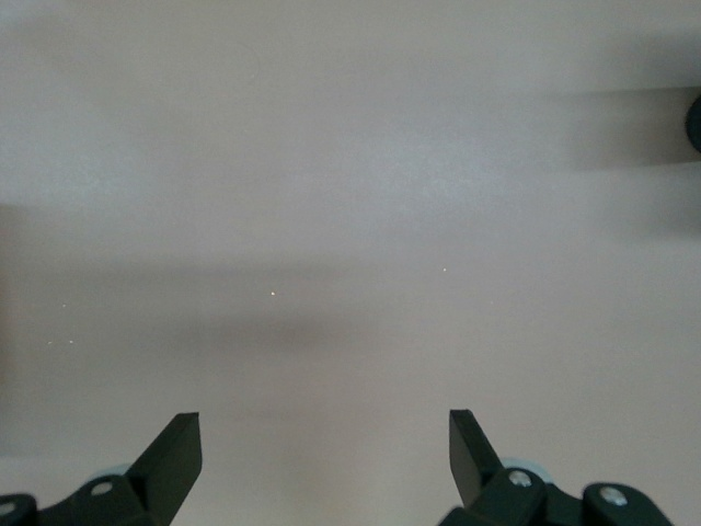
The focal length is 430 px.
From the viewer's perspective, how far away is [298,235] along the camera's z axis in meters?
0.60

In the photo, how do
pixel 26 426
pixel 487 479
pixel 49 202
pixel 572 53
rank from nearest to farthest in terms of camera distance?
pixel 487 479 < pixel 572 53 < pixel 49 202 < pixel 26 426

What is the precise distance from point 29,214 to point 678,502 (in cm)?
104.3

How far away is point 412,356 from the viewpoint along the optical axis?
0.61 m

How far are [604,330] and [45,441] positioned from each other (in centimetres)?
85.4

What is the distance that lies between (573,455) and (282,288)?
496mm

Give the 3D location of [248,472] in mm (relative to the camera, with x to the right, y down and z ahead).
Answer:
(-161, 319, 645)

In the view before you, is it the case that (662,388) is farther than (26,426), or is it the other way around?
(26,426)

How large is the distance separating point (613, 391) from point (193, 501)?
65.4 cm

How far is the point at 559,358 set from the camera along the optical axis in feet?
1.99

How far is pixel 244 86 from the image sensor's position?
22.63 inches

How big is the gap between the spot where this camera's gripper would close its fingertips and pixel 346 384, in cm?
47.3

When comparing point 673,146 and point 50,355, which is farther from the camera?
point 50,355

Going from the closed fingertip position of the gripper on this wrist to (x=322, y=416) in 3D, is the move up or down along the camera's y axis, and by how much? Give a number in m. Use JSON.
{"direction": "down", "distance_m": 0.167}

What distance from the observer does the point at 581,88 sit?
0.56m

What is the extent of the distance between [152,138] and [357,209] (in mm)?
303

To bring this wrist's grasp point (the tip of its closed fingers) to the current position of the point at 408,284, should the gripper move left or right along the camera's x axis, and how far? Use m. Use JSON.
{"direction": "right", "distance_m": 0.088}

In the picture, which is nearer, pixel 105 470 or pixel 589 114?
pixel 589 114

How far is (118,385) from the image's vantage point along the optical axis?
0.64 m

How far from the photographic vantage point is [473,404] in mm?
619

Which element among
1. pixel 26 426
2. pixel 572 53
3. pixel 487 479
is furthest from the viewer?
pixel 26 426

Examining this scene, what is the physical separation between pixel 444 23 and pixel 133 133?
1.474 ft

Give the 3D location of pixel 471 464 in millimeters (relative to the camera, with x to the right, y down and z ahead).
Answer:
(34, 58, 122)

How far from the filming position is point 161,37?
1.868ft

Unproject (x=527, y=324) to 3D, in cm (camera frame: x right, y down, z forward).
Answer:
(24.8, 8.6, 60.2)

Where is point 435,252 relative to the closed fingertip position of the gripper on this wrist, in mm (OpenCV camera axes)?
(126, -77, 430)

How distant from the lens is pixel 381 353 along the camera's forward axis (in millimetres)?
614
